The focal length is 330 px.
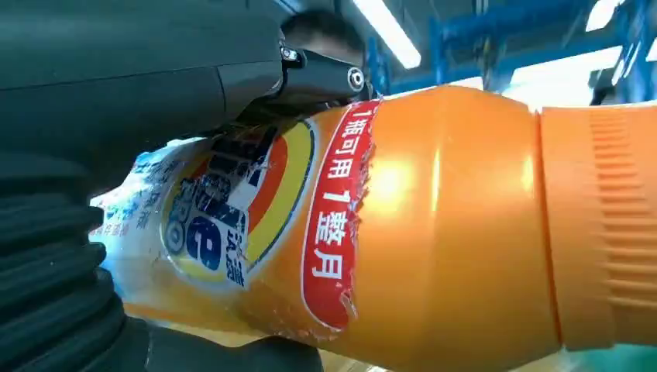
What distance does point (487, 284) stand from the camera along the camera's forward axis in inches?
2.88

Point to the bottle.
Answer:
[434, 225]
